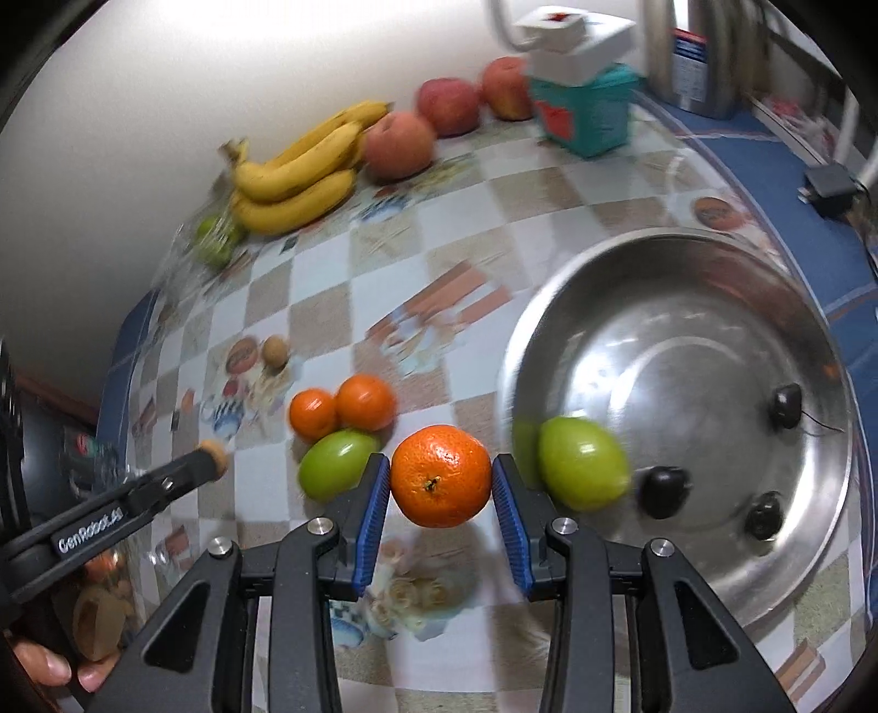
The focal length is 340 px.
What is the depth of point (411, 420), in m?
0.207
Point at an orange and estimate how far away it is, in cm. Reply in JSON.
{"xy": [440, 469], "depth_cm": 11.1}
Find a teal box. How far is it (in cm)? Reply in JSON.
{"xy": [586, 119], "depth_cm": 19.5}
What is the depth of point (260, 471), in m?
0.236
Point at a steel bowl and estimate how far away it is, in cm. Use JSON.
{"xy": [663, 335], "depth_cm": 17.0}
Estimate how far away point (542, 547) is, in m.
0.071
